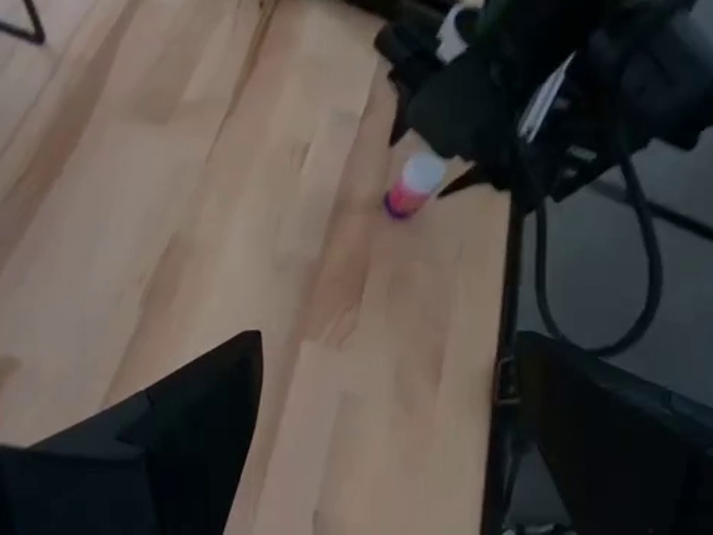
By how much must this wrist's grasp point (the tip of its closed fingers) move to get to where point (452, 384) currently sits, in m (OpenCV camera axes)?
(0.084, 0.093, 0.357)

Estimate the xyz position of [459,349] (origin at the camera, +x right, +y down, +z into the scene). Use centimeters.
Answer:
(10.3, 8.3, 48.3)

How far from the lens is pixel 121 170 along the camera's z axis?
1.452 ft

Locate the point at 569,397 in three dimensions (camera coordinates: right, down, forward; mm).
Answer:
(37, 23, 84)

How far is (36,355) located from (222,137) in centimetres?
25.9

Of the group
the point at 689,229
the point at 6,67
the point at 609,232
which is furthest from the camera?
the point at 689,229

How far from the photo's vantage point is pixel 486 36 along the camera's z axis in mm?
334

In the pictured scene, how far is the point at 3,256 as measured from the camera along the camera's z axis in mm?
386

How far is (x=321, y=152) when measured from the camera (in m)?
0.517

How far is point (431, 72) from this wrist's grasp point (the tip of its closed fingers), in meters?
0.322

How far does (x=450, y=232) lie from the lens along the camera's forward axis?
20.89 inches

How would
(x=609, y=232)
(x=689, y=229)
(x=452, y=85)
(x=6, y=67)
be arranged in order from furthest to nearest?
(x=689, y=229) → (x=609, y=232) → (x=6, y=67) → (x=452, y=85)

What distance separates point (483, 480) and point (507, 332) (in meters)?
0.149

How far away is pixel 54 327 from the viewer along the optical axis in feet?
1.241

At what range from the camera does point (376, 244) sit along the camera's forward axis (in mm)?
496

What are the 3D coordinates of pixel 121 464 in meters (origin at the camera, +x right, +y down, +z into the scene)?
(-0.026, 0.022, 0.053)

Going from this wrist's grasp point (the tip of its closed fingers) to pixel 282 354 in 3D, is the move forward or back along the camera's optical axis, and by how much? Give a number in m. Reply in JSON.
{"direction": "forward", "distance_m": 0.317}

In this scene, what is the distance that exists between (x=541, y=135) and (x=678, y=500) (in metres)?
0.670

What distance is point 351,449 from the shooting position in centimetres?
41.6

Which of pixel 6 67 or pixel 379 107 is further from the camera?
pixel 379 107

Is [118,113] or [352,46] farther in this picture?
[352,46]

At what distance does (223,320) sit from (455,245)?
257mm

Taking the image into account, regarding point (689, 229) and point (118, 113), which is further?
point (689, 229)

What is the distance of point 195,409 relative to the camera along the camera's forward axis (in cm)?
6.9

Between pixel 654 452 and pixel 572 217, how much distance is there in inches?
72.91

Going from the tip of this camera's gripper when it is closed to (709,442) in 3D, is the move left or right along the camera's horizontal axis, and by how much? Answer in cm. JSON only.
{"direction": "right", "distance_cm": 3.6}

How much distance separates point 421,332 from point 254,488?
0.207 meters
